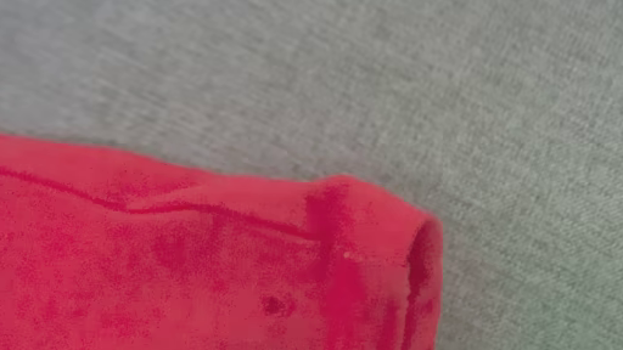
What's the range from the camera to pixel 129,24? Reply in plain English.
Seen from the camera, pixel 129,24 lies at a depth of 14.6 centimeters.
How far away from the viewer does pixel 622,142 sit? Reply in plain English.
From the viewpoint of this photo, pixel 622,142 is 14.0 centimeters away.
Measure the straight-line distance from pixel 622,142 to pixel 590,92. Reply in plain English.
The real-world distance between pixel 622,142 and pixel 590,92 is approximately 1.5 centimeters.
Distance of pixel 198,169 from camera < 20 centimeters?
yep
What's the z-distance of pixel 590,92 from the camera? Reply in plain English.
The depth of pixel 590,92 is 14.4 centimeters.
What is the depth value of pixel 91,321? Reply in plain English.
The depth of pixel 91,321 is 12.4 centimeters.
